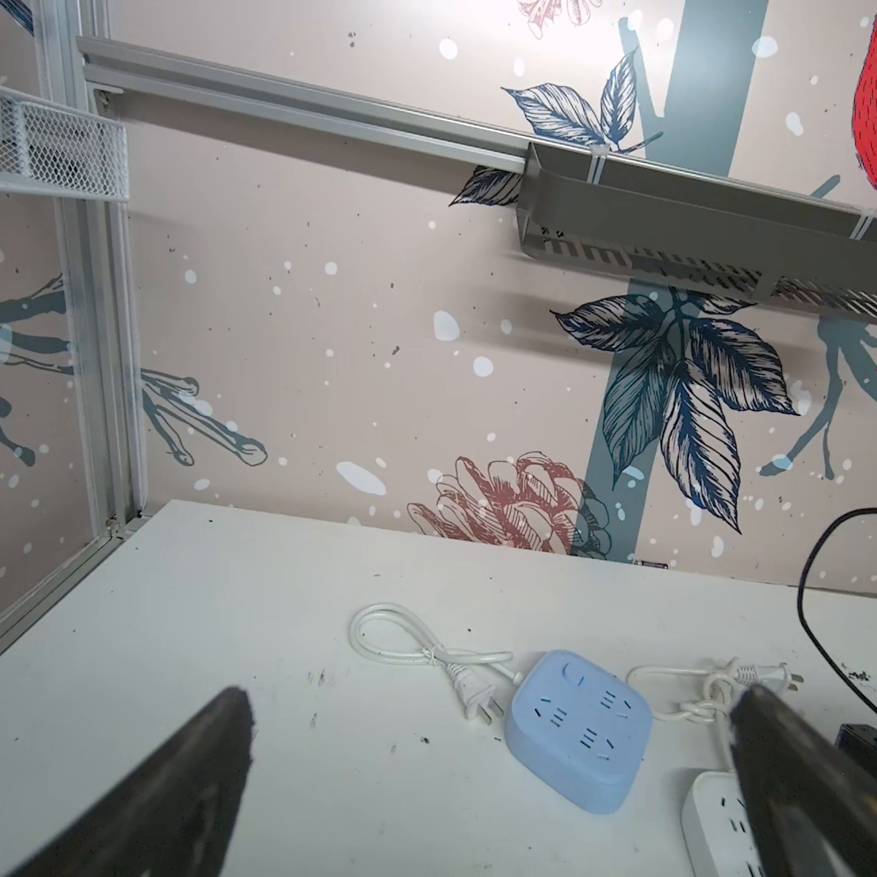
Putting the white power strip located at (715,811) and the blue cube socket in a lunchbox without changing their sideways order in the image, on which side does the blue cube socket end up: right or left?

left

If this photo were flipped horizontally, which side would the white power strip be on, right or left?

left

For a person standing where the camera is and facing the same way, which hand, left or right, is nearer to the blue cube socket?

right

